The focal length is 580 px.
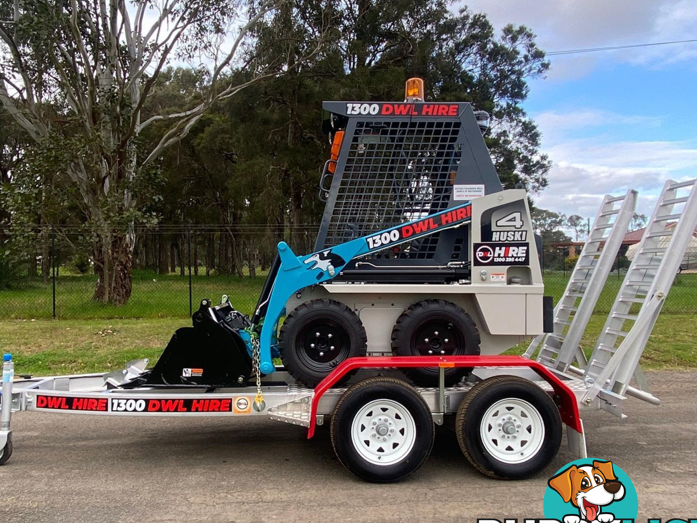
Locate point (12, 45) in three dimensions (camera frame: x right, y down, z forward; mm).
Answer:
(-10235, -6593, 17463)

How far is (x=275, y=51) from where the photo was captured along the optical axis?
23383 mm

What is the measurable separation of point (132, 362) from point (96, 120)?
13.8 m

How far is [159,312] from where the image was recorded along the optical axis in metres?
14.3

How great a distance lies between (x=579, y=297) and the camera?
249 inches

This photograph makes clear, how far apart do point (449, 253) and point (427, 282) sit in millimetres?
346

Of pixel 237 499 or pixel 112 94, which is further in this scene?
pixel 112 94

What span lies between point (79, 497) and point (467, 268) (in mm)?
3683

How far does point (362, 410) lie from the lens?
4.49 metres

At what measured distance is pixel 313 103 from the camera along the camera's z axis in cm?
2546

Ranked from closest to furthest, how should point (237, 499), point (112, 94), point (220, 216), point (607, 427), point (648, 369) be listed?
point (237, 499) → point (607, 427) → point (648, 369) → point (112, 94) → point (220, 216)

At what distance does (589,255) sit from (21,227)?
14.0m

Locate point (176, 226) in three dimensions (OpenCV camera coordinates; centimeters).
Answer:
(-477, -97, 1592)

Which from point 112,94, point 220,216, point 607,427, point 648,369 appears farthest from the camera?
point 220,216

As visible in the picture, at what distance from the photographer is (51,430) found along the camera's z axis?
5.91 meters

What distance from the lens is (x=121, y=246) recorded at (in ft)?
57.5

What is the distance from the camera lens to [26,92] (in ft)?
63.6

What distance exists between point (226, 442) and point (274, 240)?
48.2 feet

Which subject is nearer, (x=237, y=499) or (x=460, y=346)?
(x=237, y=499)

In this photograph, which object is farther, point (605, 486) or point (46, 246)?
point (46, 246)

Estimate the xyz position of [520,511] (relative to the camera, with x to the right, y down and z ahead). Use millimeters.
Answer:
(1181, 1720, 3980)

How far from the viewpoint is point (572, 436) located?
15.6 feet

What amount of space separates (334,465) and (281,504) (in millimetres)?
917
